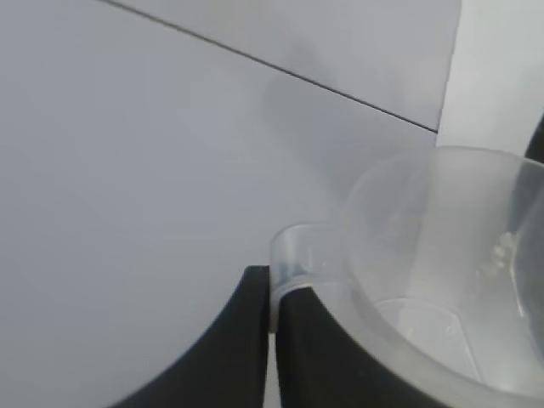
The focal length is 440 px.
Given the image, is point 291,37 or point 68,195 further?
point 291,37

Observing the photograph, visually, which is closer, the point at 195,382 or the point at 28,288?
the point at 195,382

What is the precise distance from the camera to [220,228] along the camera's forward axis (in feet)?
1.21

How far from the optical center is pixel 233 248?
370 millimetres

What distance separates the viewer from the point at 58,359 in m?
0.33

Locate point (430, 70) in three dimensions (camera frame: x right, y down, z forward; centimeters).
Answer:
(15.9, -12.6, 46.2)

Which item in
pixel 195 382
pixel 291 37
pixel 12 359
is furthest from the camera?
pixel 291 37

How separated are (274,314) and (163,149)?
0.892ft

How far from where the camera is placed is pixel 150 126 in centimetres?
35.1

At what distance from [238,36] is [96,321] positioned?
0.843ft

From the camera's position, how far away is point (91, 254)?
335 millimetres

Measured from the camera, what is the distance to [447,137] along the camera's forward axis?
458 millimetres

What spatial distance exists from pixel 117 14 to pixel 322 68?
17.9 centimetres

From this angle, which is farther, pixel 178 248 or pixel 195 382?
pixel 178 248

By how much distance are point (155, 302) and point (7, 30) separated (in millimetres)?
224

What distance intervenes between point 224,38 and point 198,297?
8.59 inches

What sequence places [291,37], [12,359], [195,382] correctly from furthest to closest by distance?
[291,37], [12,359], [195,382]

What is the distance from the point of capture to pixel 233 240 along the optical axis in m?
0.37

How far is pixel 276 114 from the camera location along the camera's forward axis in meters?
0.39

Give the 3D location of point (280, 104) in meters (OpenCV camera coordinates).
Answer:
(0.003, -0.077, 0.391)

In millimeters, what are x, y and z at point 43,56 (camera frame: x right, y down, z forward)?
(-171, -98, 323)

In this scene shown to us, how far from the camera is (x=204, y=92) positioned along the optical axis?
1.200 ft

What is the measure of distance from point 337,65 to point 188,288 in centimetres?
24.3
